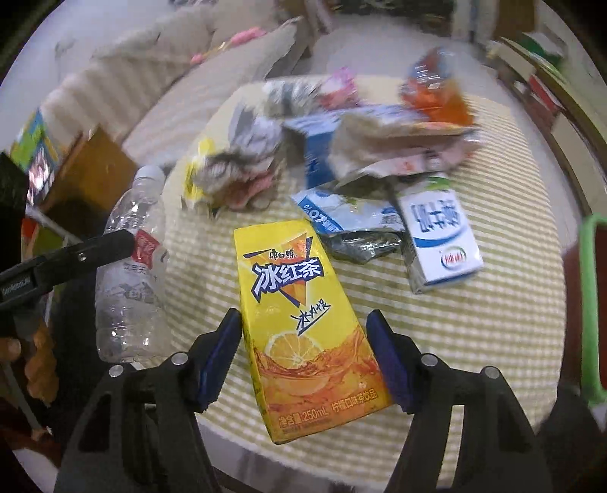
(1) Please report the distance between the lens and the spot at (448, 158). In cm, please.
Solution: About 16.9 centimeters.
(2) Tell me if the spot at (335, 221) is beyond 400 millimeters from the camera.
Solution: No.
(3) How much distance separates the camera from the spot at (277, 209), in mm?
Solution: Depth: 236 millimeters.
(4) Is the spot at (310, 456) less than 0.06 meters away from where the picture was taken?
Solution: No.
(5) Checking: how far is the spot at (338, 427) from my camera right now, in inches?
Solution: That's 5.7 inches.
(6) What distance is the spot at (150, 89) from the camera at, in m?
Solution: The depth is 0.696 meters.
